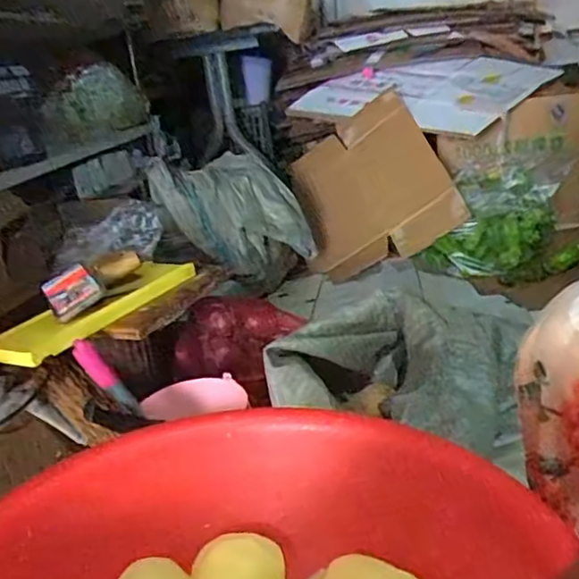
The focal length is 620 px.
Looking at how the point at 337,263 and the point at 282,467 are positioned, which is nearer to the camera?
the point at 282,467

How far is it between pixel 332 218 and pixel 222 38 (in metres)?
0.944

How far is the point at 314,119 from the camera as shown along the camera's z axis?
8.140ft

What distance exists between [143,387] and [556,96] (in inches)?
66.44

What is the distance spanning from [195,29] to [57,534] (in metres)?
2.120

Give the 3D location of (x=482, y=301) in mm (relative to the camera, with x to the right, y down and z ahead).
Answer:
(497, 31, 1595)

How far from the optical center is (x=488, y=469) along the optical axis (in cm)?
40.6

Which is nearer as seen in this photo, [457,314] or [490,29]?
[457,314]

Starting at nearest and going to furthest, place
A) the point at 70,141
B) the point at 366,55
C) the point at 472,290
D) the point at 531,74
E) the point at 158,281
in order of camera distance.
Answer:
1. the point at 158,281
2. the point at 472,290
3. the point at 70,141
4. the point at 531,74
5. the point at 366,55

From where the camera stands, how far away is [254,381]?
112.4cm

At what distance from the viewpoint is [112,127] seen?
6.713 ft

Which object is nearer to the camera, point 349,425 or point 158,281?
point 349,425

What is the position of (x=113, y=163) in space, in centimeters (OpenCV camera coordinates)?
(-50.2, -35.7, 176.5)

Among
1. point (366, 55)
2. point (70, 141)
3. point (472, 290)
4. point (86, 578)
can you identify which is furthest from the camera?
point (366, 55)

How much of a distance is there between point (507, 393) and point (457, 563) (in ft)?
1.743

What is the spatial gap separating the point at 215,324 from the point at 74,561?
78.1 centimetres

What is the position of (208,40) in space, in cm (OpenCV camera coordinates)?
(-30.2, -92.9, 231.7)

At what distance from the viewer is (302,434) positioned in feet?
1.596

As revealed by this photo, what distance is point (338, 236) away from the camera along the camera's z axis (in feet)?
6.196

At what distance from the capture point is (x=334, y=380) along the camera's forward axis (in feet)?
3.348

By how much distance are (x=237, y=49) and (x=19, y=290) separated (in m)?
1.725

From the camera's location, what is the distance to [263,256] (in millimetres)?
1675

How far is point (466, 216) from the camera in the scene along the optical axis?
1.795 m
